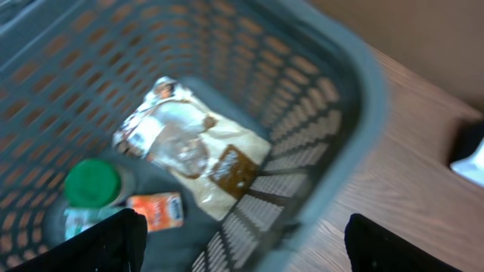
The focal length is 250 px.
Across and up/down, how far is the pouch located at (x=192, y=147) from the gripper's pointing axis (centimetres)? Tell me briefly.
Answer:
Go 8.1 centimeters to the left and 11.9 centimeters down.
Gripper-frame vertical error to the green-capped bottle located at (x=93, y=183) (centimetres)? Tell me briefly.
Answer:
Go 12.7 centimeters down.
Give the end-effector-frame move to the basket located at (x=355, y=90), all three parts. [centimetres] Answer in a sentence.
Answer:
The move is 9.5 centimeters to the right, 1.7 centimeters up and 13.1 centimeters forward.
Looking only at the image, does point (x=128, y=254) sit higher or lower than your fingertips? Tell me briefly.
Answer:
In the image, point (x=128, y=254) appears lower than the fingertips.
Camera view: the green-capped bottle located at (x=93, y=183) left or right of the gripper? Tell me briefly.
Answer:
I'm going with left.
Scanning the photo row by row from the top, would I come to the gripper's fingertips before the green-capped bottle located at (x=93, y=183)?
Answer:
No.
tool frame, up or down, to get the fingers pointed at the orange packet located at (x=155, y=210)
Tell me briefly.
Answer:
You'd move down.
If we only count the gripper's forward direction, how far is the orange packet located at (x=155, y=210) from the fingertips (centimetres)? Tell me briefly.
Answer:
20.4 centimeters or so.
